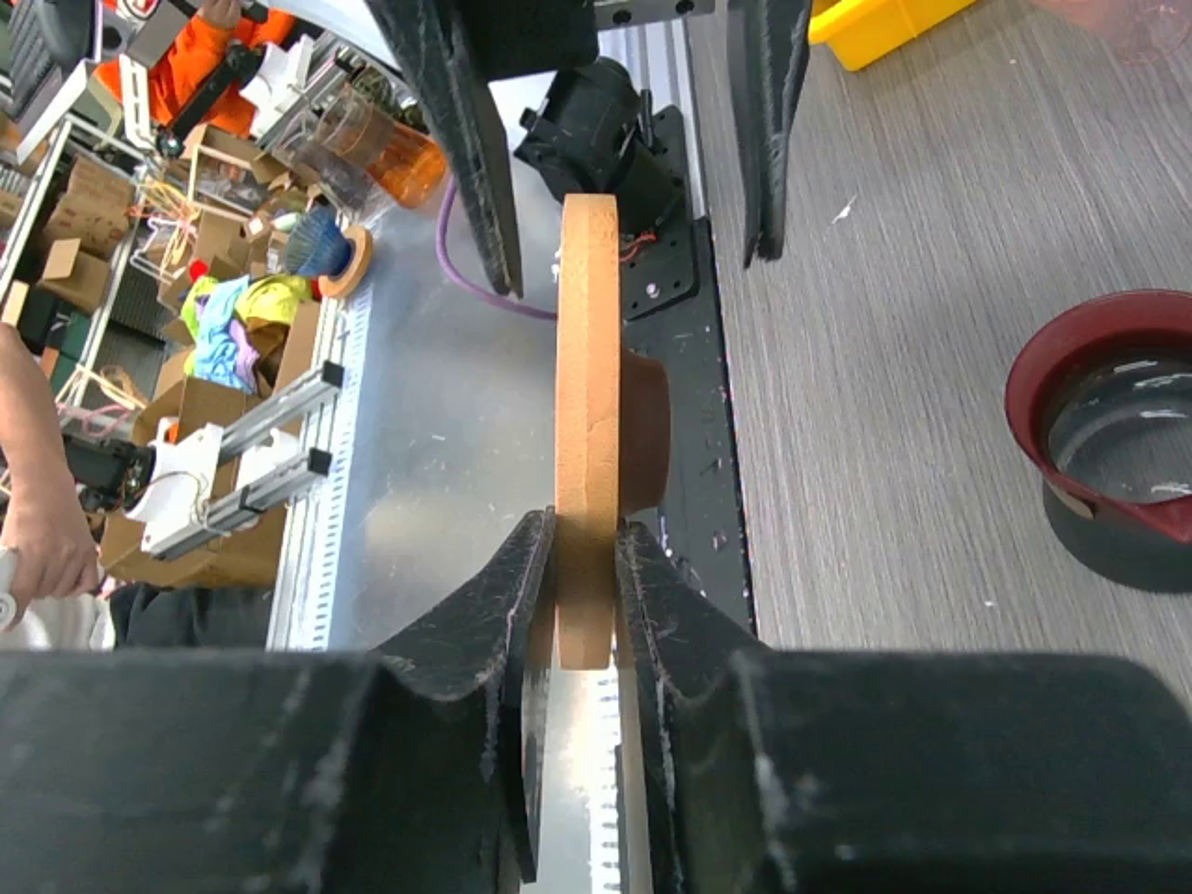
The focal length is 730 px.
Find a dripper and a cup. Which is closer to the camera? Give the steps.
Dripper: at (587, 373), depth ~ 13.8 cm
Cup: at (1109, 433), depth ~ 34.7 cm
Compare the depths: 13.8 < 34.7
Closer to the camera: dripper
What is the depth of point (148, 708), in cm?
3.3
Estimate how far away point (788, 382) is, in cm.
47.5
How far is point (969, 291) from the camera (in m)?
0.415
